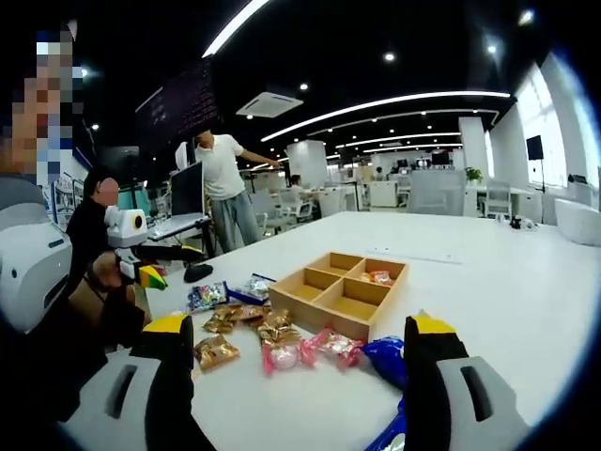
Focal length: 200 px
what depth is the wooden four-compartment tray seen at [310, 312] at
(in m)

It's about 0.292 m away.

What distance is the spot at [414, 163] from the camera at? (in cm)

Somewhere near 503.8 cm.

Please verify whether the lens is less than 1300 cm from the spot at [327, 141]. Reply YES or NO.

YES

